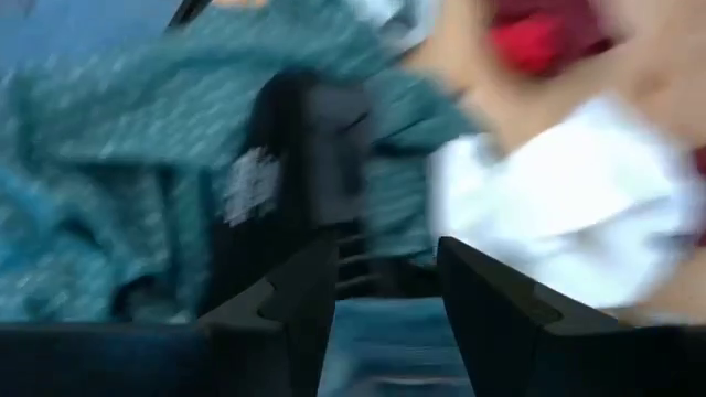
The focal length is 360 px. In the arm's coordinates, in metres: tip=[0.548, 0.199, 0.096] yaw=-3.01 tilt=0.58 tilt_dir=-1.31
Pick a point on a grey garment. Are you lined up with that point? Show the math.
Grey garment: pixel (400, 20)
Spot straight below the gripper: (385, 268)
Gap right in the picture ≈ 0.012 m
Gap up in the picture ≈ 0.154 m
Picture right, in the arm's axes = (cos(yaw), sin(yaw)) = (cos(-3.01), sin(-3.01)) = (-0.991, -0.131)
Picture up, in the arm's axes = (-sin(yaw), cos(yaw)) = (0.131, -0.991)
Move = gap right · picture right + gap up · picture up = 0.012 · (-0.991, -0.131) + 0.154 · (0.131, -0.991) = (0.008, -0.154) m
Target = tip + move = (0.548, 0.199) + (0.008, -0.154) = (0.556, 0.045) m
Length of the move = √(0.008² + (-0.154)²) = 0.154 m
Lined up (within 0.02 m)? 0.154 ≥ 0.02, so no
